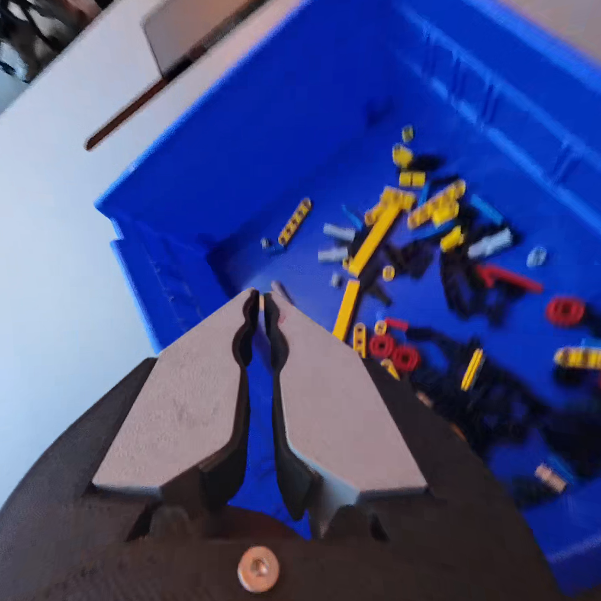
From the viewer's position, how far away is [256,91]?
0.708ft

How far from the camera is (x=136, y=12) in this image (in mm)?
416

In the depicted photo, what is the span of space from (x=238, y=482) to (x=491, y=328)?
19.6 centimetres

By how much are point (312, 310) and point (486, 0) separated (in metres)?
0.176

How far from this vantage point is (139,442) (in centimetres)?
6.7

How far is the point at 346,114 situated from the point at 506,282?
0.513 ft

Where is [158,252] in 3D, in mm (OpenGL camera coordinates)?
(-101, 32, -236)

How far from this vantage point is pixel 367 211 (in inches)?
10.46

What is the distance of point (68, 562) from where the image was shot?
0.047 meters

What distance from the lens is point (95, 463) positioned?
0.062 m

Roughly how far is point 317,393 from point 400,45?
0.752ft

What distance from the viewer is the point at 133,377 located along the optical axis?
84mm

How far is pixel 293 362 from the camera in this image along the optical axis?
94 mm

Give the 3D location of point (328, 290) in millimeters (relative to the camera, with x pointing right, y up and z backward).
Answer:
(18, 5, -260)

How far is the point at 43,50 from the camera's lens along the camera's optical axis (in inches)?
71.24

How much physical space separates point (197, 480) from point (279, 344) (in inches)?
1.89

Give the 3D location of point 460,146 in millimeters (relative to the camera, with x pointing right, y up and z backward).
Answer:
(93, 91, -230)

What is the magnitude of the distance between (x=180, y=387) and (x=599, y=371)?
0.222 meters
